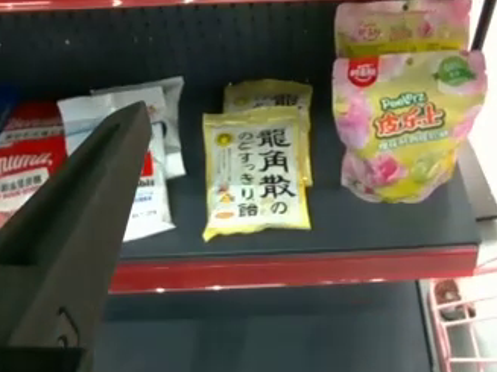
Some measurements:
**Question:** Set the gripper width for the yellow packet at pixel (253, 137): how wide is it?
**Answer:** approximately 120 millimetres

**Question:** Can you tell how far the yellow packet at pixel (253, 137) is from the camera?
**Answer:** approximately 669 millimetres

